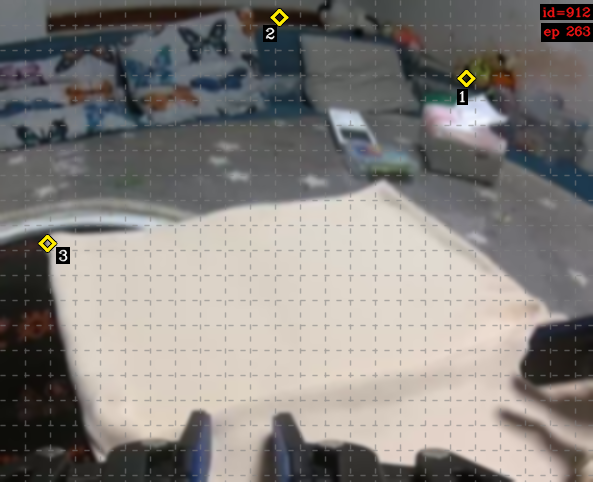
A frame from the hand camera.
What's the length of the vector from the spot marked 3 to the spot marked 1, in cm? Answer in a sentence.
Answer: Measured point to point, the spot marked 3 and the spot marked 1 are 248.6 cm apart.
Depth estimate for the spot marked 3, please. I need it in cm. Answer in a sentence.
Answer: The estimated depth of the spot marked 3 from the camera is 29.0 cm.
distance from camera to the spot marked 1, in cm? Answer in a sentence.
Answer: From the look of it, the spot marked 1 is 234.8 cm from the camera.
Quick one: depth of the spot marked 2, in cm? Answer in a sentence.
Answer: From the viewpoint of this photo, the spot marked 2 is 251.0 cm away.
